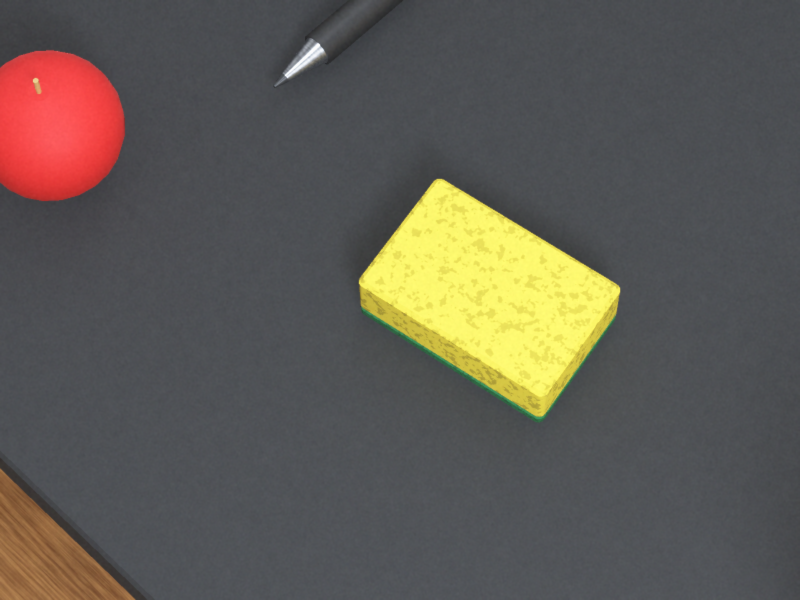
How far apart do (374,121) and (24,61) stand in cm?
17.1

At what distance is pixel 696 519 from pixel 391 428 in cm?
14.4

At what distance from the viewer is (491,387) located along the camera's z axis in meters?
1.110

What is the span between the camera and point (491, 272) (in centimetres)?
110.6

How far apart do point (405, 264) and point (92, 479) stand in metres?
0.172

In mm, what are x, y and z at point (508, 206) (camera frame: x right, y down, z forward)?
(52, -44, 1158)

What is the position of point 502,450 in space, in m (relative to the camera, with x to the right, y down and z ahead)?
(0.047, 0.068, 1.106)

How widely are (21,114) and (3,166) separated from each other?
27 millimetres

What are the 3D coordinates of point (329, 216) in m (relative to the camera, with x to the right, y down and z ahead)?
(-0.033, -0.040, 1.157)

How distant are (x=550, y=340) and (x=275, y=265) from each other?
5.57 inches

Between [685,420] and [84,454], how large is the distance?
0.899 feet

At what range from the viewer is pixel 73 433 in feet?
3.650

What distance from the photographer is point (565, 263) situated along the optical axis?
3.634ft

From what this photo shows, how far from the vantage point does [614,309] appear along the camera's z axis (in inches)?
43.90

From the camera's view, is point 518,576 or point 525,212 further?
point 525,212

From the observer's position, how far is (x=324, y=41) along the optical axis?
1177mm

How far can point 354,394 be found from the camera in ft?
3.671

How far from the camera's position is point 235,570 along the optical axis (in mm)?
1084

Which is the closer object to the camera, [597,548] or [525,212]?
[597,548]

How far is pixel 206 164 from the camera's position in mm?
1169
